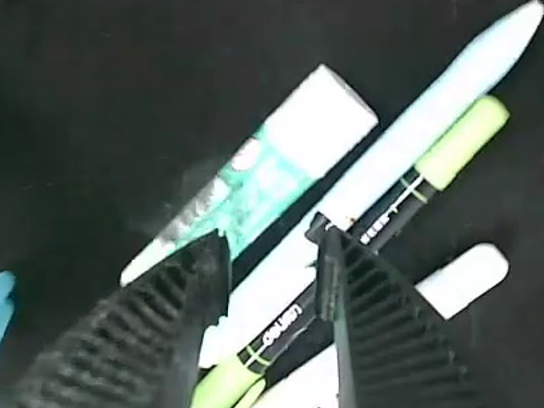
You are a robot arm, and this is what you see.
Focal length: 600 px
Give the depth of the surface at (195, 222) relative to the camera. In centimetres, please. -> 17.7 cm
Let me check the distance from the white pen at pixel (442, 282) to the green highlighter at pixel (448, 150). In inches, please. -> 1.5 in
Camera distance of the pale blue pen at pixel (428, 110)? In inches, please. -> 6.4 in
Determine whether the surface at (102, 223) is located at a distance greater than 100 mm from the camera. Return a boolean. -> True
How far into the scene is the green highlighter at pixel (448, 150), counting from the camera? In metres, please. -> 0.163 m
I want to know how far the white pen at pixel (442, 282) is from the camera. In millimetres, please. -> 175 mm
